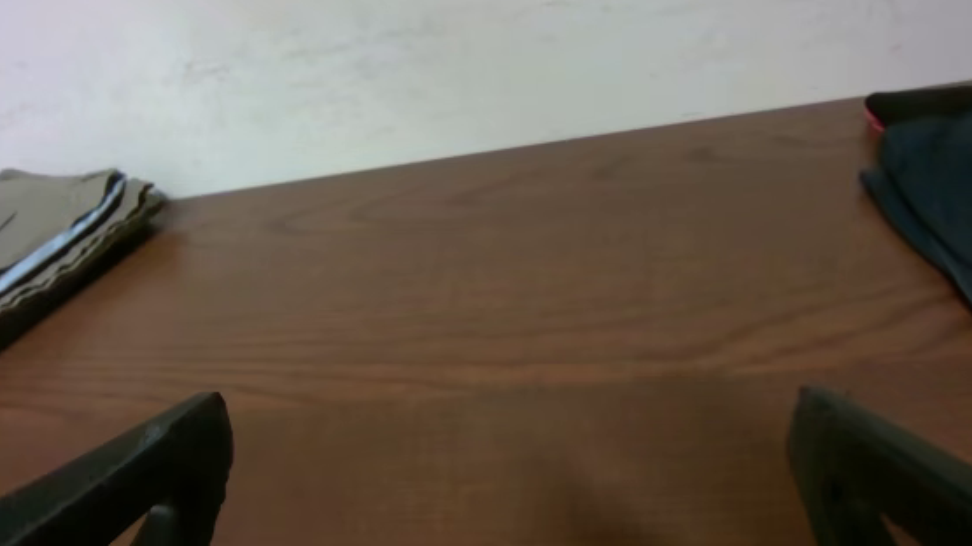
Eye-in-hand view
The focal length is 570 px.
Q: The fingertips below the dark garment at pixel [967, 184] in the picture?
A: Yes
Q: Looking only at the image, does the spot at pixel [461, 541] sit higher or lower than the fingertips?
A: Lower
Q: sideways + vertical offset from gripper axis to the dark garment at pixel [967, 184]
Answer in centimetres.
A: Right 31.4 cm, down 6.1 cm
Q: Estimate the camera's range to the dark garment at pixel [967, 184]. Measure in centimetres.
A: 38.4 cm
